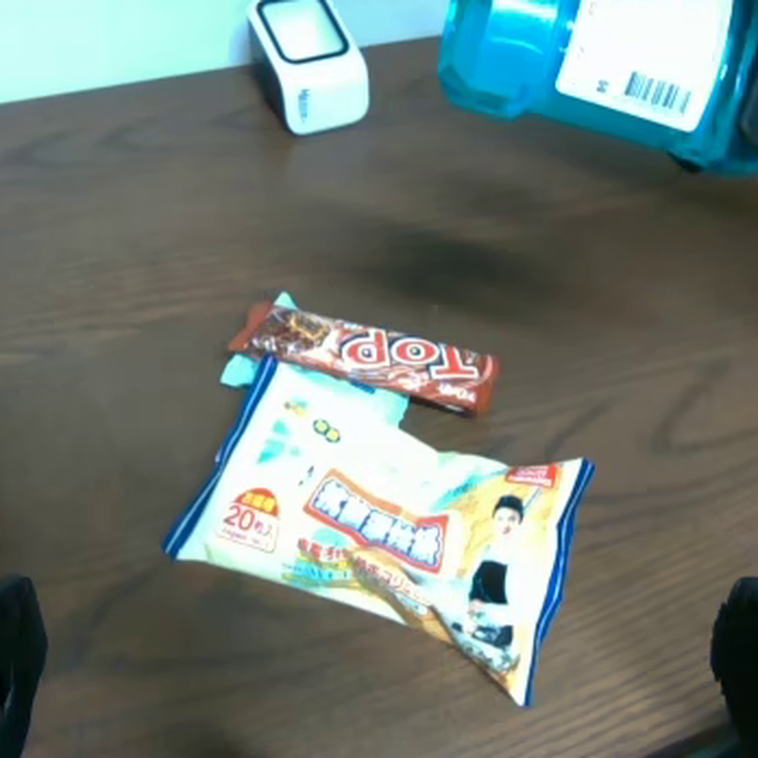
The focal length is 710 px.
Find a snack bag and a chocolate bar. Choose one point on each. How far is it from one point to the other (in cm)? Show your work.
Snack bag: pixel (408, 530), depth ≈ 40.0 cm
Chocolate bar: pixel (395, 362), depth ≈ 47.7 cm
Gap across the image ≈ 9.5 cm
Depth gap = 47.7 - 40.0 = 7.7 cm
Distance = √(gap across the image² + depth gap²) = √(9.5² + 7.7²) = 12.2 cm
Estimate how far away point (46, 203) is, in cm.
60.6
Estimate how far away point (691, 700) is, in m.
0.39
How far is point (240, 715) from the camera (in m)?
0.37
